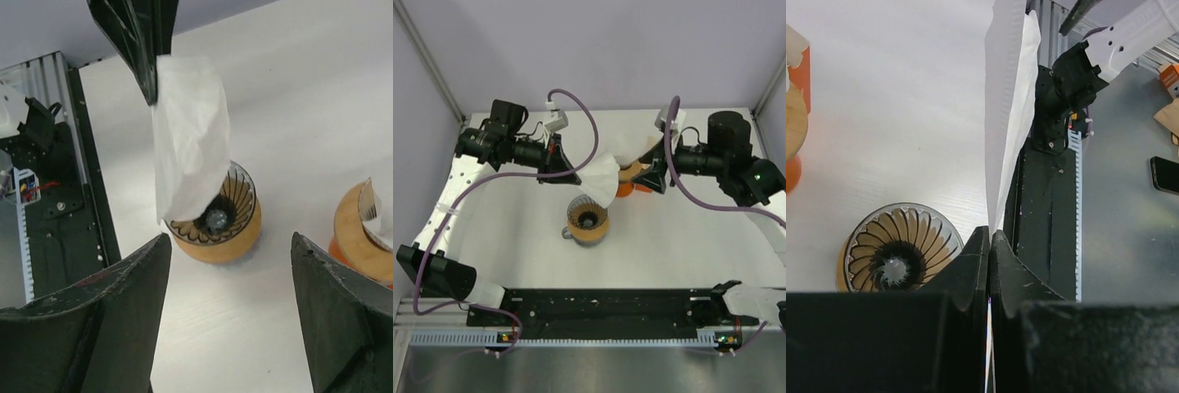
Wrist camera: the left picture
Q1. I need to center on the dripper at pixel (223,221). Shift left or right?
Options: right | left
A1. left

Q2. From fingertips to the filter at pixel (188,140), what's the distance?
Options: 9 centimeters | 3 centimeters | 17 centimeters | 5 centimeters
A2. 5 centimeters

Q3. Tool tip moves 30 centimeters along its heading. Still short of the dripper at pixel (223,221) afterwards?
Options: No | Yes
A3. No

